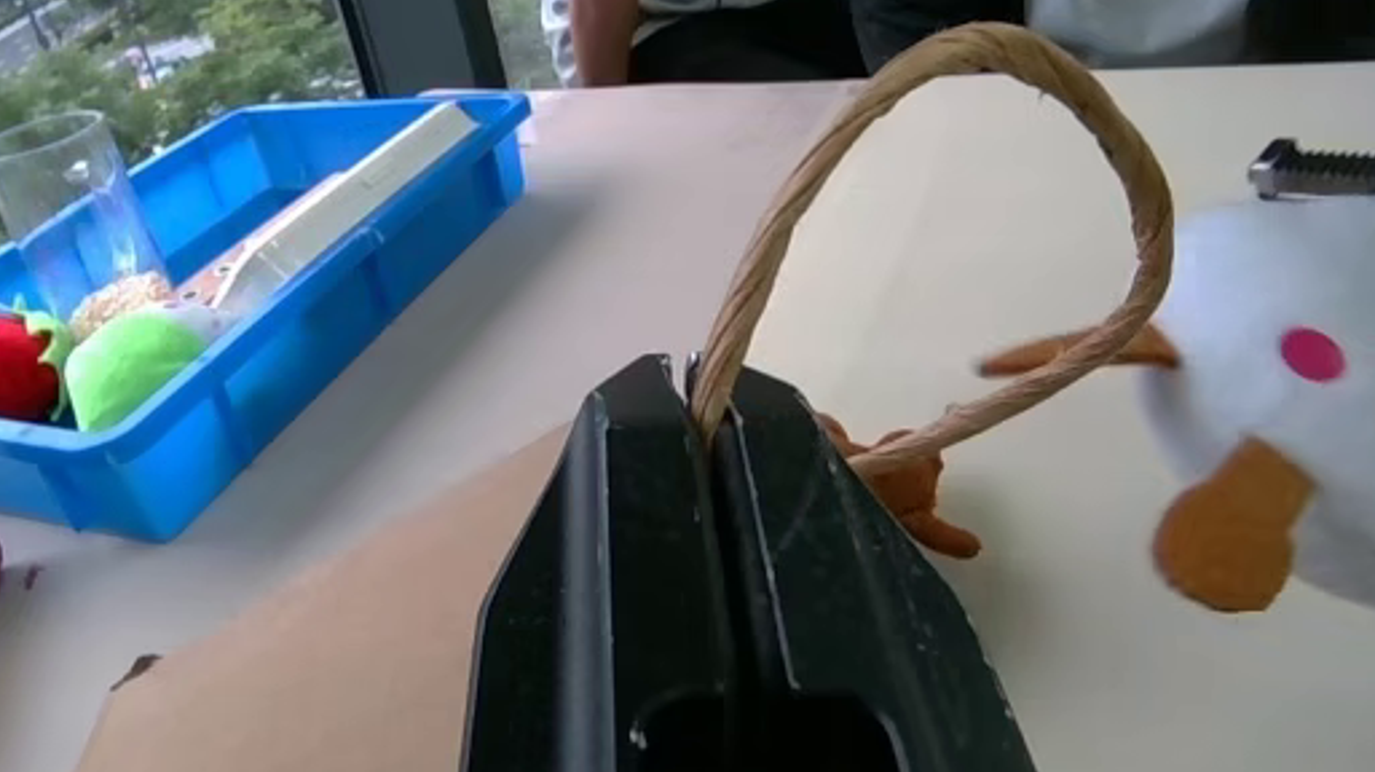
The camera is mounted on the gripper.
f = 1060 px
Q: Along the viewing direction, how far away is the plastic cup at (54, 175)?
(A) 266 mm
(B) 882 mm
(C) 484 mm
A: (C)
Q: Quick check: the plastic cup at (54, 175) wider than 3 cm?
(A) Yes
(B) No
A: (A)
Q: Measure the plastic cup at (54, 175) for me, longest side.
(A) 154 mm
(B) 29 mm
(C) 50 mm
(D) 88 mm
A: (D)
